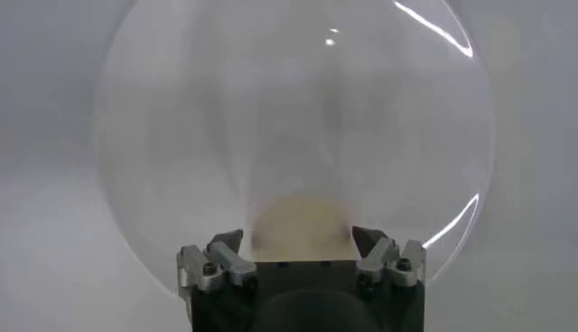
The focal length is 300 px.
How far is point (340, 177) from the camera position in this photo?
0.254 meters

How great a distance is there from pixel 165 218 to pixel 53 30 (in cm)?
18.6

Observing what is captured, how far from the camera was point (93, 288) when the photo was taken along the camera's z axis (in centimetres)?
24.7

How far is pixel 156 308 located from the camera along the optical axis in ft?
0.815

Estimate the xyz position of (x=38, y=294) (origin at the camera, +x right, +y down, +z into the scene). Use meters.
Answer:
(-0.211, 0.103, 0.246)

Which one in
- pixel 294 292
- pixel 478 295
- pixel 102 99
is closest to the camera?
pixel 294 292

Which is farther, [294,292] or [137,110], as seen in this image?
[137,110]

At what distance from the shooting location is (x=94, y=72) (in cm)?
24.9

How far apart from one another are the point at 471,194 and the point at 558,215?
0.300 ft

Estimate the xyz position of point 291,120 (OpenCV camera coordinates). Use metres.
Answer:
(0.000, -0.043, 0.251)

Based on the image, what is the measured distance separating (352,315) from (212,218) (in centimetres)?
15.5

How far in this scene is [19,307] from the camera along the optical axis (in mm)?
245

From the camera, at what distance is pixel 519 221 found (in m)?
0.263

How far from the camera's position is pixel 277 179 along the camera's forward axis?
0.823 ft

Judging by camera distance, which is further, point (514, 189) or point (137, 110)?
point (514, 189)

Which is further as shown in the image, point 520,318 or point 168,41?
point 520,318

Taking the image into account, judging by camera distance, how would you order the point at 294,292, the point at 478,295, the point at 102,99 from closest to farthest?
the point at 294,292, the point at 102,99, the point at 478,295

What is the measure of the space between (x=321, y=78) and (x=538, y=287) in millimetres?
268

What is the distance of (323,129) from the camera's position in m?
0.252

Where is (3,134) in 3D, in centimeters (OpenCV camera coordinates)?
(-24.0, -3.1, 24.6)

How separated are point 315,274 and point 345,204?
0.350 feet

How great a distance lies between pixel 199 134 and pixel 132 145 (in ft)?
0.168

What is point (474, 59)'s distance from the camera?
24.2cm
